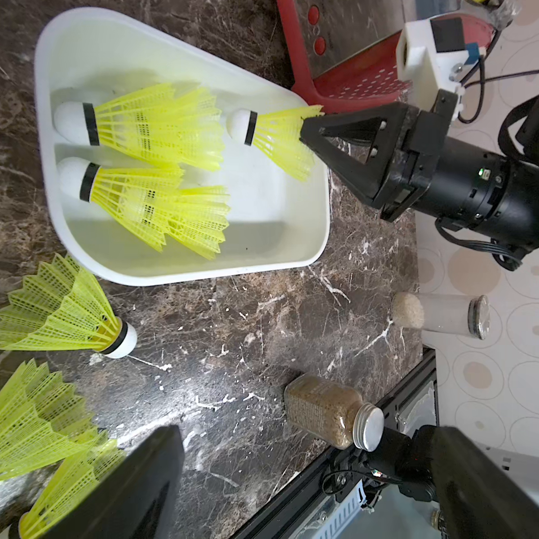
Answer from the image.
Prompt: left or right: which way does the white storage box near [102, 55] go to reach the spice jar near [326, 407]?
Response: Right.

Prompt: If the shuttlecock near [57, 315] stays put, which way does the spice jar near [326, 407] go to reach it, right or left?
Response: Left.

Prompt: The direction from the spice jar near [326, 407] to the shuttlecock near [57, 315] in the image: down or up?
Response: Up.

Prompt: Camera-relative depth: does the white storage box near [102, 55] move closer or farther to get to the spice jar near [326, 407]?
Response: Farther.

Prompt: To reach the shuttlecock near [57, 315], which is stationary, would the spice jar near [326, 407] move closer to the camera or farther from the camera?
Response: Closer.

Prompt: can you tell me if the spice jar near [326, 407] is down or up from the white storage box near [102, 55] in the picture?
Response: Down.

